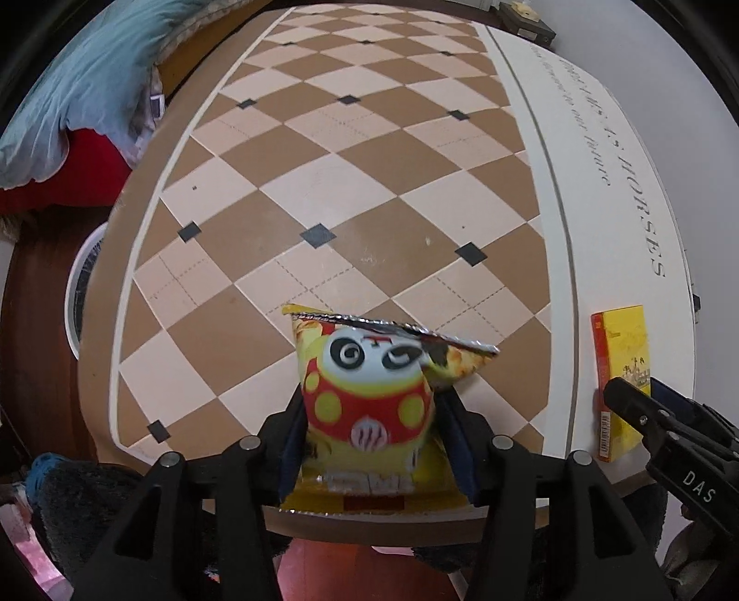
### Give me the depth of the table at (323, 194).
5.9 inches

### Give me the depth of the point at (584, 346).
5.6 inches

### Give me the depth of the point at (566, 322).
5.7 inches

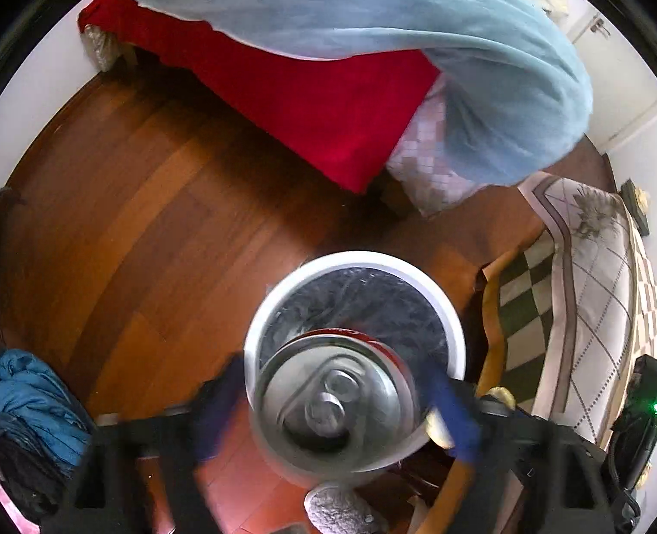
### Give me the depth of the red sheet at (323, 107).
15.2 inches

### Give me the depth of the white round bin at (362, 260).
11.2 inches

### Give me the depth of the point at (451, 73).
7.3 inches

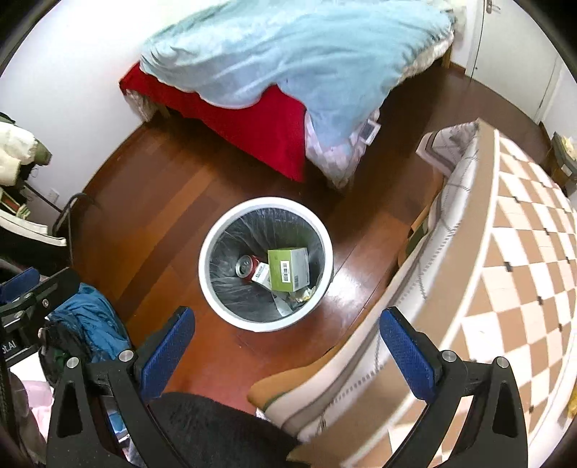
### Give me the depth of the point at (194, 379).
22.5 inches

### Give me the depth of the point at (402, 287).
9.3 inches

### Give me the depth of the white bin at (265, 324).
13.9 inches

